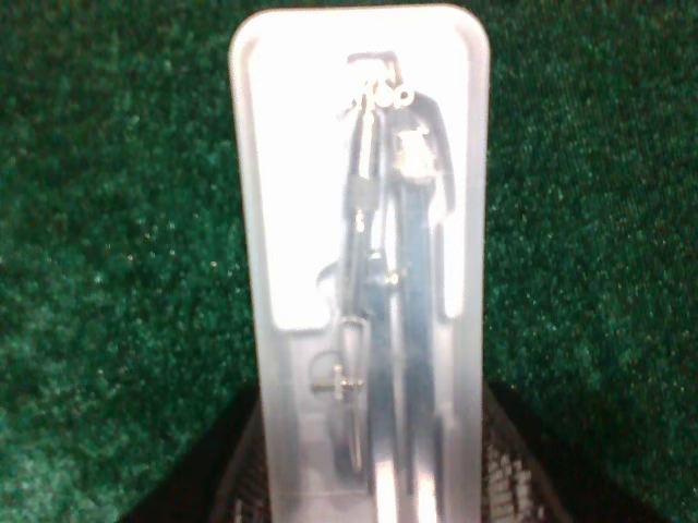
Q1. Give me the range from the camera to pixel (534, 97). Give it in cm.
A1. around 12.3cm

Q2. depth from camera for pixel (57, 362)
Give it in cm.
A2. around 11.5cm

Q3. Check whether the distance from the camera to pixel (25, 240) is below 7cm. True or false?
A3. false

